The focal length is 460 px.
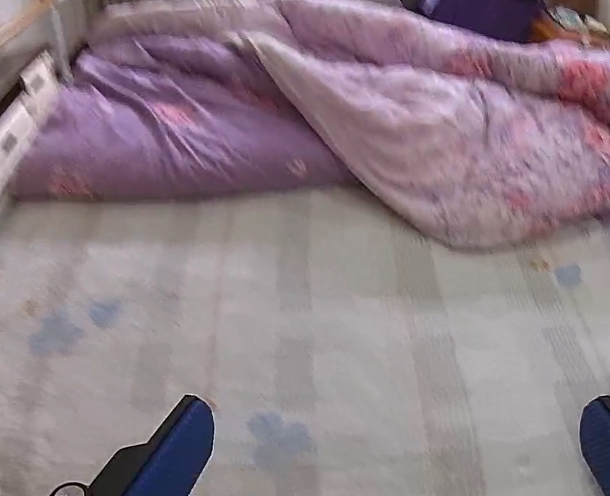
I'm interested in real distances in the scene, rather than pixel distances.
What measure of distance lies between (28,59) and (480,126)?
7.215 ft

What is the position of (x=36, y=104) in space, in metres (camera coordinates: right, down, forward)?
(-1.397, -0.719, 1.985)

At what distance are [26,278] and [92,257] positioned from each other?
0.495 ft

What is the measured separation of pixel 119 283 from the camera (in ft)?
2.565

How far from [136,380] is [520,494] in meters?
0.574

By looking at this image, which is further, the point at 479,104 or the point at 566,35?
the point at 566,35

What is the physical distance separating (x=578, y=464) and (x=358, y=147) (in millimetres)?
676

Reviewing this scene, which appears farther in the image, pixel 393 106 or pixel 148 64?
pixel 148 64

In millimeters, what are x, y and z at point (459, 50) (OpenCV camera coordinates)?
(357, -487, 1008)

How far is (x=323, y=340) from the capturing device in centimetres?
69.6

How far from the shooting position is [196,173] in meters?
0.901

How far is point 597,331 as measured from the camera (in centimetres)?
67.0

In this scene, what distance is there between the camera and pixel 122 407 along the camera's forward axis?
24.42 inches

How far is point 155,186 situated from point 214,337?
0.371 m

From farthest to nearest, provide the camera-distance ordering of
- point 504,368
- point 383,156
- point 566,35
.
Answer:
1. point 566,35
2. point 383,156
3. point 504,368

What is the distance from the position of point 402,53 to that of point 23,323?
3.471 ft

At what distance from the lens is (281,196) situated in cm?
92.5

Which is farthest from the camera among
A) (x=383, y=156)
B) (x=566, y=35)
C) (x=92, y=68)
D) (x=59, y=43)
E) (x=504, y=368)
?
(x=59, y=43)

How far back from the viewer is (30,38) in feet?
7.172

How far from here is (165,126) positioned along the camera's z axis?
3.160 ft

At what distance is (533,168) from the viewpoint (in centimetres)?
79.8

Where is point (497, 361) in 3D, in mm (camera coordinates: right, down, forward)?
(293, 176, 651)

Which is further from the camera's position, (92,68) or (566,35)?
(566,35)
